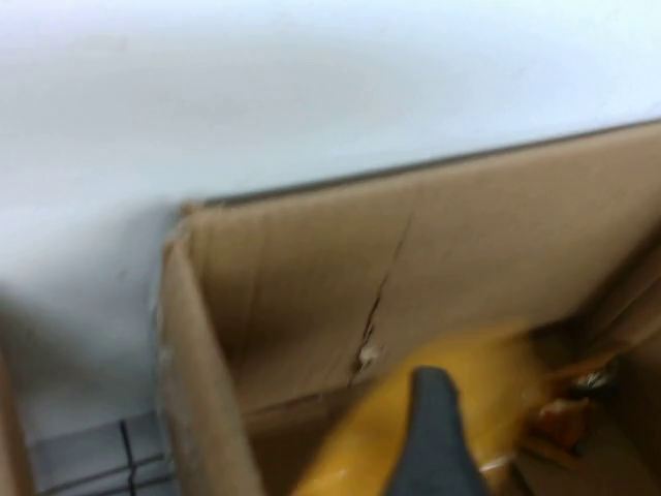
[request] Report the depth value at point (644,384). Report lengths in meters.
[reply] Depth: 0.347 meters.
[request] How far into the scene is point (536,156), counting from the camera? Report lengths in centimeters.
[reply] About 22.9 centimeters.
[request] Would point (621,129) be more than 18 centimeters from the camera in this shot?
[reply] Yes.
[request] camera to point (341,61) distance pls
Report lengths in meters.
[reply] Around 0.179 meters.
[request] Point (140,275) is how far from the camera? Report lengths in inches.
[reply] It's roughly 8.8 inches from the lens.
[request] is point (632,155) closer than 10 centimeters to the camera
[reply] No.
